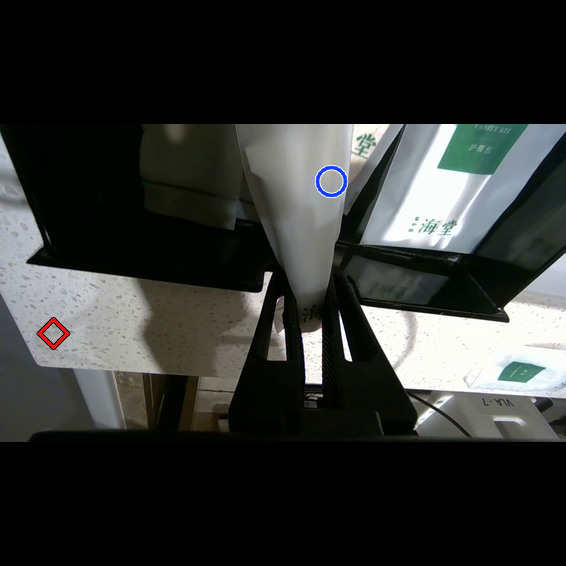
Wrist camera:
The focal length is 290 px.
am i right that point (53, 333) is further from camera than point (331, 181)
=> yes
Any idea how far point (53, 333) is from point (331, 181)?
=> 0.218 m
